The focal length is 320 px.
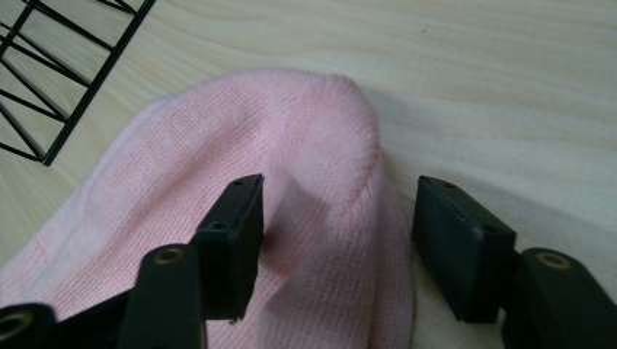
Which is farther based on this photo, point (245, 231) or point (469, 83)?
point (469, 83)

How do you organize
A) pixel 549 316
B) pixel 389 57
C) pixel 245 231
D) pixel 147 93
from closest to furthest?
pixel 549 316 < pixel 245 231 < pixel 389 57 < pixel 147 93

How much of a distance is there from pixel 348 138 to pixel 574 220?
0.076 m

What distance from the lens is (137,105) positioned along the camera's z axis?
20.6cm

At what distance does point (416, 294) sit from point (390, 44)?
0.106 m

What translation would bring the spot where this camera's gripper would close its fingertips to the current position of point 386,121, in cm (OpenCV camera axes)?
(2.4, -2.9, 2.1)

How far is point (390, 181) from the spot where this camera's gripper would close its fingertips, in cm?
2.7

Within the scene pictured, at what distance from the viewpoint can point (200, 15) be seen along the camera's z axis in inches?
8.08

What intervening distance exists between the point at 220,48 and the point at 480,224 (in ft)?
0.568

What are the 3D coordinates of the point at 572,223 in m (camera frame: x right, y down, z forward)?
(0.083, 0.015, 0.099)

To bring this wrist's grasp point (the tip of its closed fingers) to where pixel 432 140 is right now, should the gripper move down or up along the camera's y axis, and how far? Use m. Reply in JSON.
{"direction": "up", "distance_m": 0.020}

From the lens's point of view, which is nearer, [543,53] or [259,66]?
[543,53]

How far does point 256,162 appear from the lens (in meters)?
0.120

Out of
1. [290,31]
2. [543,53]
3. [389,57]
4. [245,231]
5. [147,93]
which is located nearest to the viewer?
[245,231]

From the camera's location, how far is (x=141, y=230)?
13.3 cm

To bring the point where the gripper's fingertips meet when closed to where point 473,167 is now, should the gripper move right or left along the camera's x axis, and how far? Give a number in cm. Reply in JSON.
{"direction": "right", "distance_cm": 5.1}

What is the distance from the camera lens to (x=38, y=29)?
0.301 m

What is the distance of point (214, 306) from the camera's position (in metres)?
0.071

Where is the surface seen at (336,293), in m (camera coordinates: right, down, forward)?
(0.007, 0.031, 0.082)

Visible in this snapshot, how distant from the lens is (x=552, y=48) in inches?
4.52

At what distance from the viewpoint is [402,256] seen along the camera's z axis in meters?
0.092

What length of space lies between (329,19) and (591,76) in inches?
4.37

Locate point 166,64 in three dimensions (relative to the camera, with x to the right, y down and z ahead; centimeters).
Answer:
(-9.2, -7.1, 20.5)

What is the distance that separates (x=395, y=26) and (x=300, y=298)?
4.92 inches

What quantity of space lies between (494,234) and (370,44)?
111mm

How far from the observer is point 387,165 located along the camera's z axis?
5.05 inches

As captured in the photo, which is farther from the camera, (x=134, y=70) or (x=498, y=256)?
(x=134, y=70)
